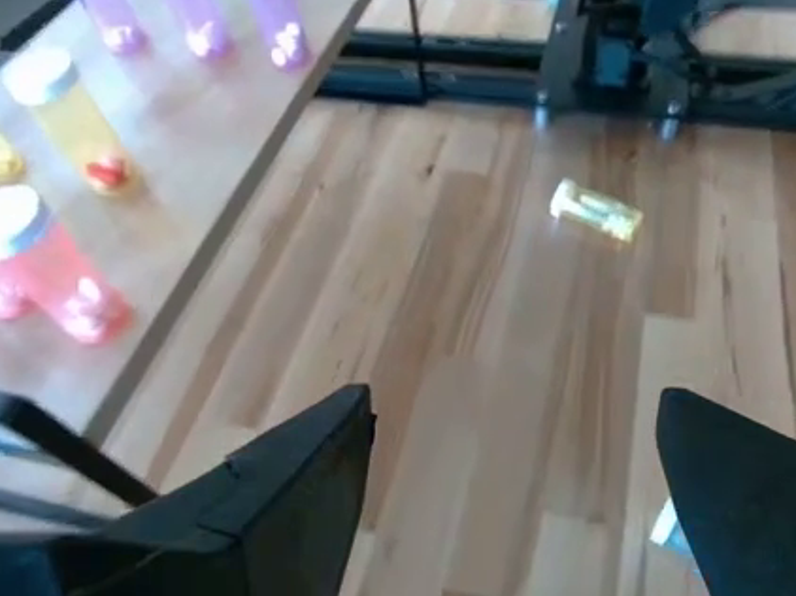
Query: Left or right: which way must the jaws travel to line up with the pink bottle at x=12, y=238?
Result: left
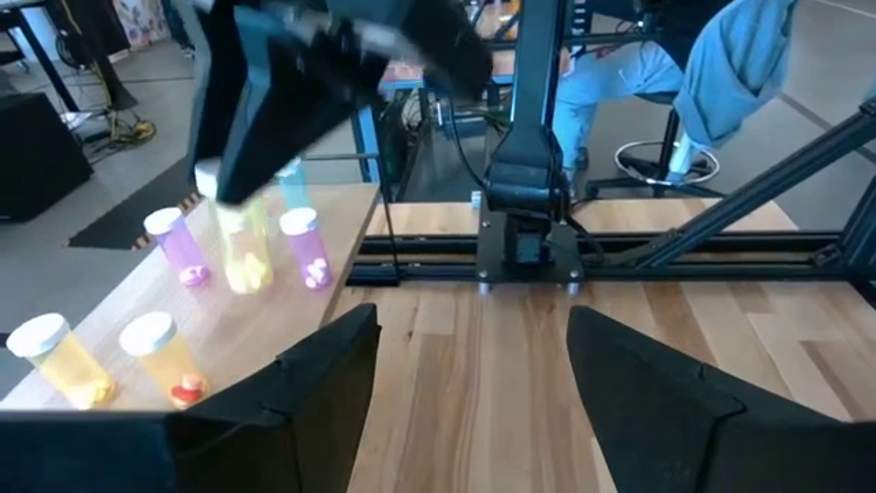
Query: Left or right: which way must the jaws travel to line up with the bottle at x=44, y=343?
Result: left
